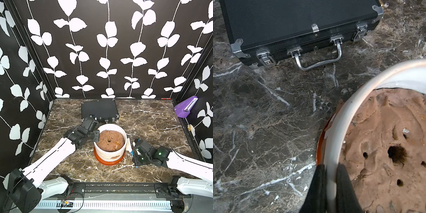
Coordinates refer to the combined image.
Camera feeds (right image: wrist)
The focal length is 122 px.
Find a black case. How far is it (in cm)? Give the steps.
Location: (299, 16)
Endpoints: (227, 32), (367, 32)
Span in the image = 367 - 227 = 140 px
Physical span: about 26.9 cm
Depth = focal length * physical span / span in the image = 122 * 26.9 / 140 = 23.4 cm
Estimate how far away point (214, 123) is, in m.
0.238
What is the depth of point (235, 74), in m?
0.257
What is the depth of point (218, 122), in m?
0.239
